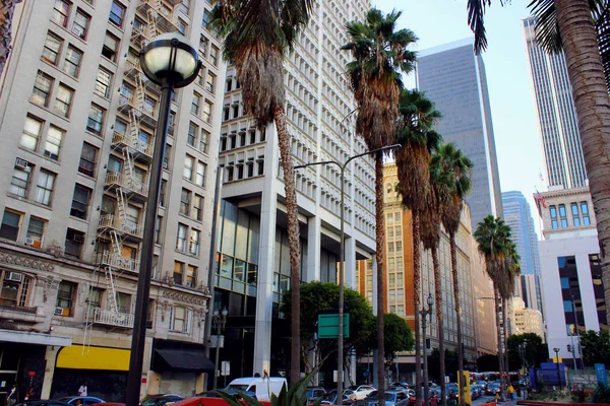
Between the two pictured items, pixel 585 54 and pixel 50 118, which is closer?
pixel 585 54

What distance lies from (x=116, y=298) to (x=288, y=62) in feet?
104

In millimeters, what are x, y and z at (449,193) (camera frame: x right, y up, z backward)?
(10965, 731, -38062)

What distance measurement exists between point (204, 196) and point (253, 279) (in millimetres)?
11963

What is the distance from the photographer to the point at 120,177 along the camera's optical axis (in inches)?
1361

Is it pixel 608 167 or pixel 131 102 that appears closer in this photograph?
pixel 608 167

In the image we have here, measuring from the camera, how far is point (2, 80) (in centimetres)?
2900

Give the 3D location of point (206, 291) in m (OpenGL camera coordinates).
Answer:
(-8.05, -7.30, -41.25)

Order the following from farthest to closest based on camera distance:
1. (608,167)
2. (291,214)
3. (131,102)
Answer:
(131,102) > (291,214) > (608,167)

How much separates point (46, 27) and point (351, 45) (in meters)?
18.9

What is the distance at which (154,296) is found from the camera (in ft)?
119

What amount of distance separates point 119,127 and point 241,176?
16583mm

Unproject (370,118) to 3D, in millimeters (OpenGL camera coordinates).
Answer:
(3460, 4479, -26531)

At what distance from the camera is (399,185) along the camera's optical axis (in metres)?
31.8

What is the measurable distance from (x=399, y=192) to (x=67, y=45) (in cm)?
2341

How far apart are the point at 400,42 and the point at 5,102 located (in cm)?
2259

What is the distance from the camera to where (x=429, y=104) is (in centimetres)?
3312

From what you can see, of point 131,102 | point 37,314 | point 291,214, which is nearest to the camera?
point 291,214

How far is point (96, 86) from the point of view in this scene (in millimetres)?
34250

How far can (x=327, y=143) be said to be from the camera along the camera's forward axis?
60.8 meters

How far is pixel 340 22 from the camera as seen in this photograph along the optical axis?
70062 millimetres

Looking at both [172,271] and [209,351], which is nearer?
[172,271]

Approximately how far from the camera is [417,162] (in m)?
30.7
